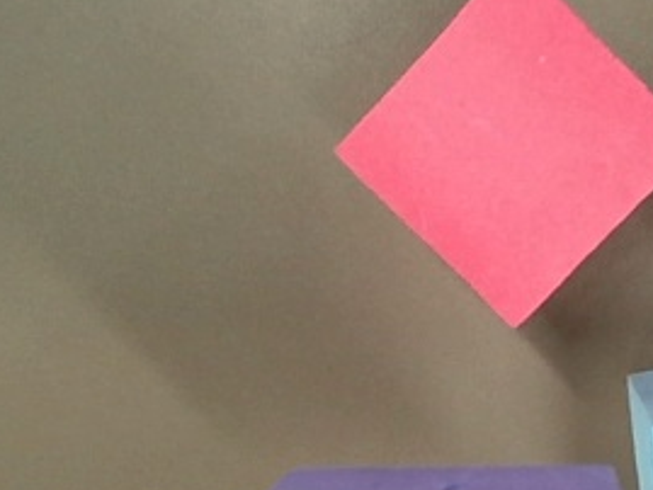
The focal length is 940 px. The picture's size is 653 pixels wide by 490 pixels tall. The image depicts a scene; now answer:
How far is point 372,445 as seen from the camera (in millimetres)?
291

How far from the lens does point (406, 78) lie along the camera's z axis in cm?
22.4

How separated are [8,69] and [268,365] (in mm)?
116

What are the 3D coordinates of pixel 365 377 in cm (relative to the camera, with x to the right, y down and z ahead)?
(1.2, 4.1, 29.0)

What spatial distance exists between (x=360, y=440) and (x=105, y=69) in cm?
13.4

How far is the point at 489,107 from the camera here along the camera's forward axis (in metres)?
0.220

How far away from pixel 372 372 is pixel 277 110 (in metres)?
0.083

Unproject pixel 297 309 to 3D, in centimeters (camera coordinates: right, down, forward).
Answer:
(-0.8, 2.0, 29.4)

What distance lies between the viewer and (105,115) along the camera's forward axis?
303 mm

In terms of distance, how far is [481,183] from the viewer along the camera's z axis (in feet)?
0.726

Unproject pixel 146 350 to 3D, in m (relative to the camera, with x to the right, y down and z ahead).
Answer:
(-0.055, 0.034, 0.305)

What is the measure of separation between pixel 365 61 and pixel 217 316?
0.089m

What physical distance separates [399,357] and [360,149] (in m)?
0.084

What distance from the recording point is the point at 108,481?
31.0 centimetres

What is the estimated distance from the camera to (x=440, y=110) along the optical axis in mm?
222

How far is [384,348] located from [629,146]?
10.6cm

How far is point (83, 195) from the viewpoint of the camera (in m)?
0.306

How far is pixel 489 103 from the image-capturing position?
22.0 centimetres
